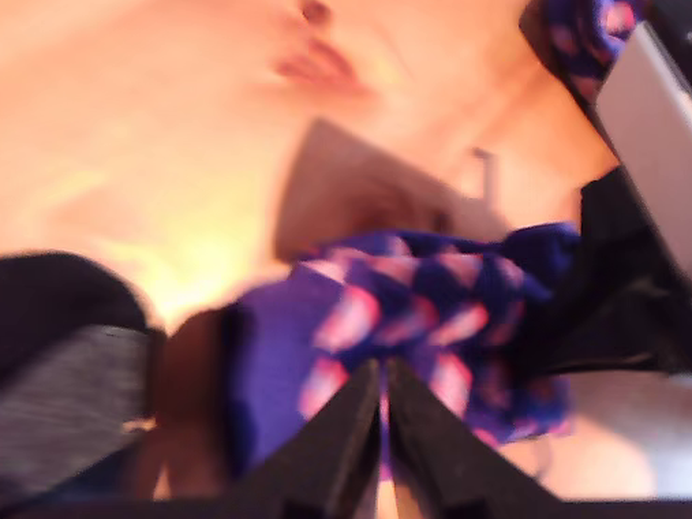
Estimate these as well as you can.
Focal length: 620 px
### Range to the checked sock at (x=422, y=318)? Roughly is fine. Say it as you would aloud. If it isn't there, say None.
Two hundred eleven millimetres.

